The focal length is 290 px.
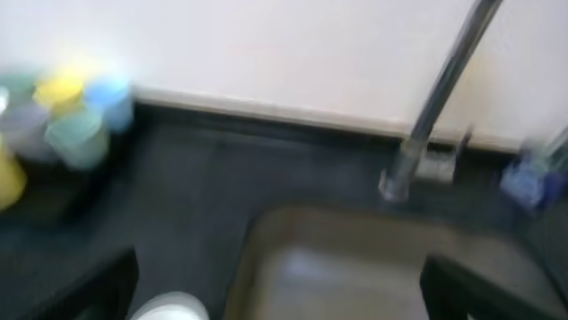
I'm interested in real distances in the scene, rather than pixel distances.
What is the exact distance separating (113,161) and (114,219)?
103 mm

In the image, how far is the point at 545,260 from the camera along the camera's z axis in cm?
40.9

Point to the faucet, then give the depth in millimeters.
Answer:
[435,116], 374 millimeters

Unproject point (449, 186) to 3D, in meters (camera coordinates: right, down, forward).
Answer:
(0.275, 0.044, 0.489)

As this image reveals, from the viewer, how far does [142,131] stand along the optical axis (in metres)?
0.550

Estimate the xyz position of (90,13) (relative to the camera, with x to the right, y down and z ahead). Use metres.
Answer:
(-0.306, -0.232, 0.461)

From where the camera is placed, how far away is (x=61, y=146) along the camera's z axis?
16.45 inches

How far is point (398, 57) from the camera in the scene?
1.423 ft

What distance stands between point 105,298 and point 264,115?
0.470m

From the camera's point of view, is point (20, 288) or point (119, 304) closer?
point (119, 304)

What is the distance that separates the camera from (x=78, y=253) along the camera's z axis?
383 millimetres

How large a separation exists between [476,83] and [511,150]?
0.484 feet

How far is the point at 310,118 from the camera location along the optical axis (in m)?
0.530

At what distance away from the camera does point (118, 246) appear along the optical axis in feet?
1.286

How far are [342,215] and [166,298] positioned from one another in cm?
26.3

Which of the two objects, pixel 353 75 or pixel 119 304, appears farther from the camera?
pixel 353 75

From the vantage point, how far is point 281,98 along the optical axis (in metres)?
0.514

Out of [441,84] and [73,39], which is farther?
[73,39]
